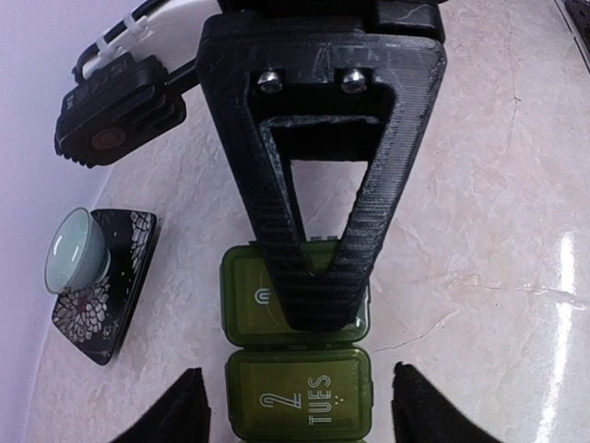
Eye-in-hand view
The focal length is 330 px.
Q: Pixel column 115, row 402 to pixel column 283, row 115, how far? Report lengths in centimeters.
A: About 37.5 cm, straight-line.
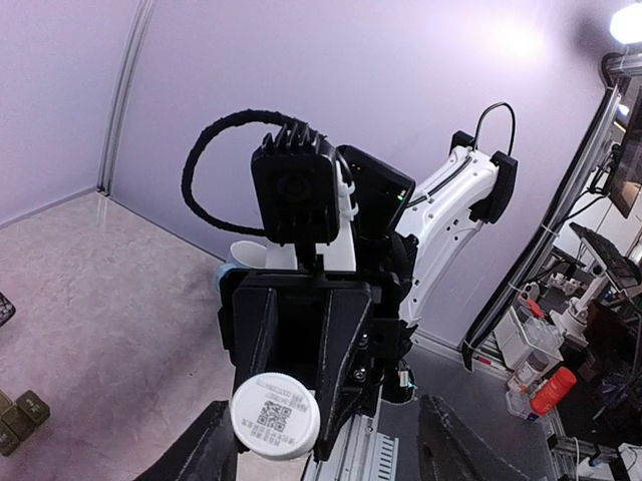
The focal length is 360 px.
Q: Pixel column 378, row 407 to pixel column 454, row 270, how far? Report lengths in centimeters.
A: About 34.3 cm, straight-line.
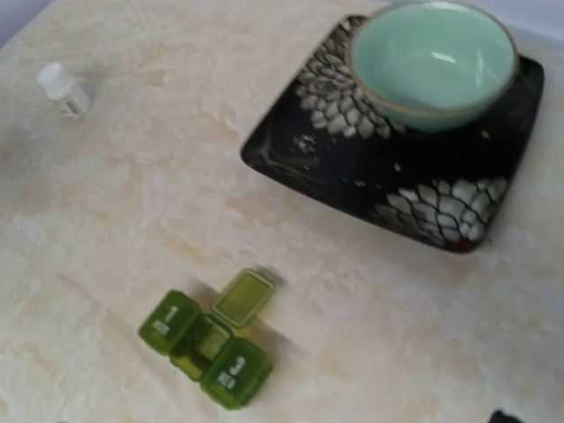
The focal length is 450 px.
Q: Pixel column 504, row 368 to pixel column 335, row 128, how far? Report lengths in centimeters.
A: About 21.6 cm, straight-line.
